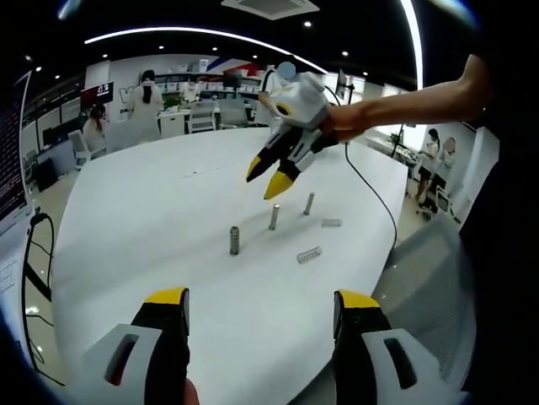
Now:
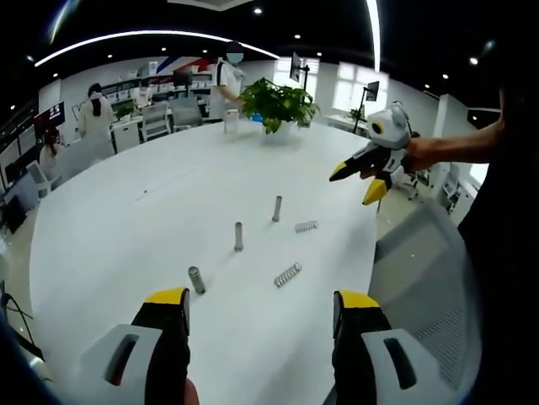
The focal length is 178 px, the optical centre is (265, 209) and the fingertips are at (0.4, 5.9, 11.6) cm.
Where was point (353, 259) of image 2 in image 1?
[367, 258]
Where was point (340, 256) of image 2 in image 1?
[356, 251]
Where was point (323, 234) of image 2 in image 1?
[345, 231]
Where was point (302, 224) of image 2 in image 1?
[328, 220]
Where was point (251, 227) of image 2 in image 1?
[284, 215]
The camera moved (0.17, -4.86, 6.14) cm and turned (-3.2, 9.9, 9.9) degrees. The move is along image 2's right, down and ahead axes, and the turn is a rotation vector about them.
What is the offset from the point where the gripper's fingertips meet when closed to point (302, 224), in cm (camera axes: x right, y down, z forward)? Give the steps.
Match in image 1: (328, 220)
Lens distortion: small
Without the rotation = (328, 220) rotated by (3.2, -9.9, -9.9) degrees = (295, 202)
Disparity in y = 202 - 224 = -22 px
Pixels from centre = 202 - 209 = -7 px
Depth = (focal length * move down - pixels from centre * move ahead) / disparity = (178 * (-4.86) - (-7) * 6.14) / (-22) = (-865.08 - (-42.98)) / (-22) = -822.1 / (-22) = 37.4 cm
Right of the camera ~ 8.0 cm
Down from the camera ~ 3.0 cm
Offset = (right, down, depth) - fingertips = (8.0, 3.0, 37.4) - (0.4, 5.9, 11.6) = (7.6, -2.9, 25.8) cm
Between the fingers? no
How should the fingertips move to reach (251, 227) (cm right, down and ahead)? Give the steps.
Match in image 1: (284, 215)
Lens distortion: small
Without the rotation = (284, 215) rotated by (3.2, -9.9, -9.9) degrees = (253, 204)
Disparity in y = 204 - 227 = -23 px
Pixels from centre = 204 - 209 = -5 px
Depth = (focal length * move down - pixels from centre * move ahead) / disparity = (178 * (-4.86) - (-5) * 6.14) / (-23) = (-865.08 - (-30.7)) / (-23) = -834.38 / (-23) = 36.3 cm
Right of the camera = (x - centre x) * depth / focal length = (251 - 265) * 36.3 / 178 = -2.9 cm
Down from the camera = (y - centre y) * depth / focal length = (227 - 209) * 36.3 / 178 = 3.7 cm
Offset = (right, down, depth) - fingertips = (-2.9, 3.7, 36.3) - (0.4, 5.9, 11.6) = (-3.3, -2.2, 24.7) cm
Between the fingers? no
